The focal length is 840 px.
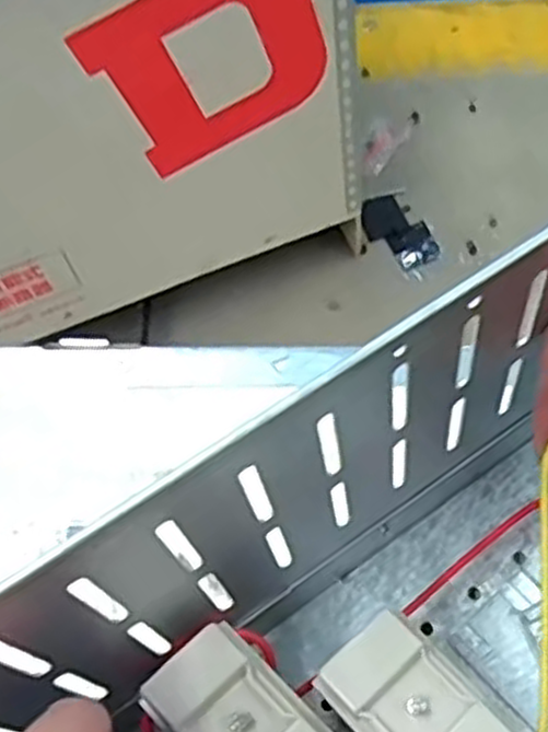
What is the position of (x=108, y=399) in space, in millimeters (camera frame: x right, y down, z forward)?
(-77, 18, 417)

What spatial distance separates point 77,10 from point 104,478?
409mm

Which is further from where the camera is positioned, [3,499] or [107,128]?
[107,128]

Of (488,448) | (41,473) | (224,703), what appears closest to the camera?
(224,703)

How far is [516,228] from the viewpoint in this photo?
99.9 cm

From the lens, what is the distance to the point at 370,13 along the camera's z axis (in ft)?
4.001

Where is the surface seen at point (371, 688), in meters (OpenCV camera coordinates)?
(0.030, 0.101, 0.250)

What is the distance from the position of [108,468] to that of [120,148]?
1.467ft

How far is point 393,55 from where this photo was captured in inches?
46.73

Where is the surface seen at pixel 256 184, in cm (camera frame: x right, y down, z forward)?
(-1.3, -17.6, 87.3)

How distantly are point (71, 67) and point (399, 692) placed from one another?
58.2 cm

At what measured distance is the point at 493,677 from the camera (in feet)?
1.042

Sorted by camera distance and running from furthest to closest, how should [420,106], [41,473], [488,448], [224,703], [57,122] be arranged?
[420,106] > [57,122] > [41,473] > [488,448] > [224,703]

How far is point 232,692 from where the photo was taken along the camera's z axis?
25.8 cm

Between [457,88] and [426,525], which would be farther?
[457,88]

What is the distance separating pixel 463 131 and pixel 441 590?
87.0 cm

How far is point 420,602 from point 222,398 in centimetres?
13.7

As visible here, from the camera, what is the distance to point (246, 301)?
101.3 centimetres

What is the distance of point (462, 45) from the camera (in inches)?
46.66

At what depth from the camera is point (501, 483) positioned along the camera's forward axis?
35.5cm

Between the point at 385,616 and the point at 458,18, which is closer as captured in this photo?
the point at 385,616

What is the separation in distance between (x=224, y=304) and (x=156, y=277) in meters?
0.131

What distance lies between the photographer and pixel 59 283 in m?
0.863
